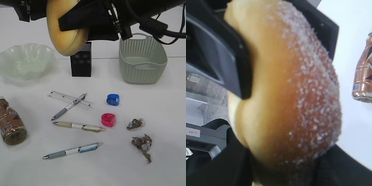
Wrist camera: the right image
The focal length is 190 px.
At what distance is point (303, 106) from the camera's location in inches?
2.82

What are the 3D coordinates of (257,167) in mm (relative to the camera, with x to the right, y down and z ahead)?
(-9, 31, 82)

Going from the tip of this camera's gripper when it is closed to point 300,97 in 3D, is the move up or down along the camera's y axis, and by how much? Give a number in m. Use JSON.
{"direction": "up", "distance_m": 0.019}

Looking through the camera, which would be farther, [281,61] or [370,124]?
[370,124]

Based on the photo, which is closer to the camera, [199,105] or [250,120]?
[250,120]

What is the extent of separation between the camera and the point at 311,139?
7.7cm

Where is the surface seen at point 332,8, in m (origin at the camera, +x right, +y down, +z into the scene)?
(0.178, -0.284, 0.625)

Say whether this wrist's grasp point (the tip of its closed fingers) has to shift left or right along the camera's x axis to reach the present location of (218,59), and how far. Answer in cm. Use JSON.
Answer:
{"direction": "left", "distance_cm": 2.7}

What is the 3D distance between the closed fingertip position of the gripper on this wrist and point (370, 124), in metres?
0.346

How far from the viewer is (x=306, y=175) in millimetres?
84

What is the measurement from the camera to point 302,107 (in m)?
0.072

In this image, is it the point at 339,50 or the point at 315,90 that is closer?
the point at 315,90

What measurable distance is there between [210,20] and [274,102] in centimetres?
4.2

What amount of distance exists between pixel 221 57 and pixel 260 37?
0.76 inches

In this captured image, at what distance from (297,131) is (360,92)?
0.335 metres

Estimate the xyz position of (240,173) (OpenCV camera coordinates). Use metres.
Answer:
(-0.013, 0.028, 0.067)

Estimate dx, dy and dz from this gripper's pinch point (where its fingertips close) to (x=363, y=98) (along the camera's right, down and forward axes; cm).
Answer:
(16.6, -1.1, 25.4)

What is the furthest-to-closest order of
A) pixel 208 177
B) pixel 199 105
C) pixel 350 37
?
pixel 199 105, pixel 350 37, pixel 208 177

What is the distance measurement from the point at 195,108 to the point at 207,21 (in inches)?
148.82

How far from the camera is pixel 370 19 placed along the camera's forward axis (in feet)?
1.584

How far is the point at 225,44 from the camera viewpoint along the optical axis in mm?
72

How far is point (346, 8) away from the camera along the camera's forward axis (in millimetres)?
569

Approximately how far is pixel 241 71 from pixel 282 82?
1.7 cm

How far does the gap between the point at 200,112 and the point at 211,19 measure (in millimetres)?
3726

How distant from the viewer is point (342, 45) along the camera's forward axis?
536 millimetres

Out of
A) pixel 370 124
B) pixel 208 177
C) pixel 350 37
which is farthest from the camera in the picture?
pixel 350 37

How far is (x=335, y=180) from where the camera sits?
0.062m
